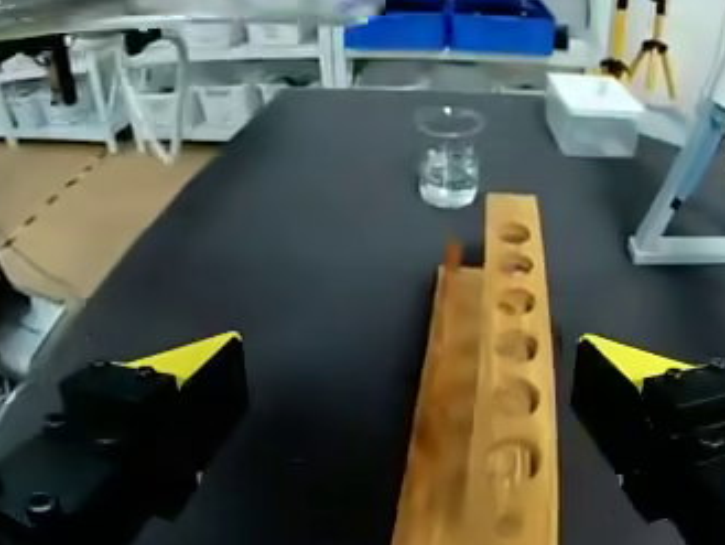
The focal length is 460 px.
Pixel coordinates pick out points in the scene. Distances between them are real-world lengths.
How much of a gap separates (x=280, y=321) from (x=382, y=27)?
5.327ft

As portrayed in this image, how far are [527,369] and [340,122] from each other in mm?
514

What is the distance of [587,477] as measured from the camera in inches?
9.11

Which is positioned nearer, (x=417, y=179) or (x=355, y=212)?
(x=355, y=212)

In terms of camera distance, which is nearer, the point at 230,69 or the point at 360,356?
the point at 360,356

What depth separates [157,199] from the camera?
1.973m

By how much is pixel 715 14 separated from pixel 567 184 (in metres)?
2.298

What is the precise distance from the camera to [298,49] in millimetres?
1799

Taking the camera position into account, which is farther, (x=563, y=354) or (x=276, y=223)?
(x=276, y=223)

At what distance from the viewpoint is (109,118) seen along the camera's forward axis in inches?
90.91

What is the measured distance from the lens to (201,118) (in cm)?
222.6

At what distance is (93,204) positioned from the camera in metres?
1.976

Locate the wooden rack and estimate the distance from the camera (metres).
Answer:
[485,393], 0.194 metres

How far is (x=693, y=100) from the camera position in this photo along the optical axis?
1966mm

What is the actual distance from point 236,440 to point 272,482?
3.8cm

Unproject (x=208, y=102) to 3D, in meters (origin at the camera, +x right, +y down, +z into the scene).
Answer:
(-0.779, -0.800, 2.099)

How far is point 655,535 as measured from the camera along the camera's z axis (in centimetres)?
19.2

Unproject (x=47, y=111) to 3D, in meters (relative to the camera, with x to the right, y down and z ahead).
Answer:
(-2.130, -0.919, 2.439)
